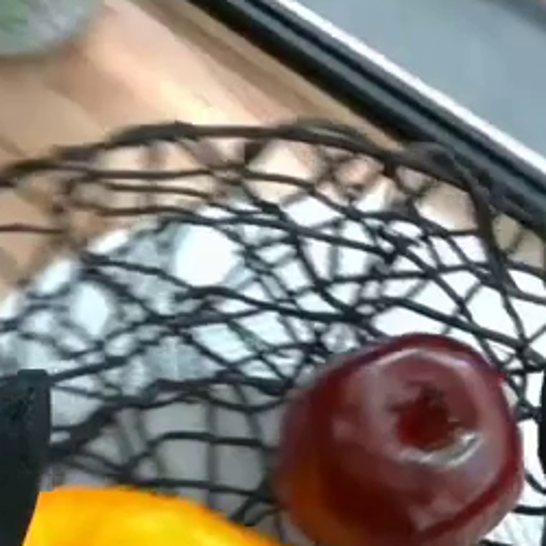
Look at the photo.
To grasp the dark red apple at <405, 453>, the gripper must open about 8.1 cm.
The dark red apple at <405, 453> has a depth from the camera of 21.9 cm.
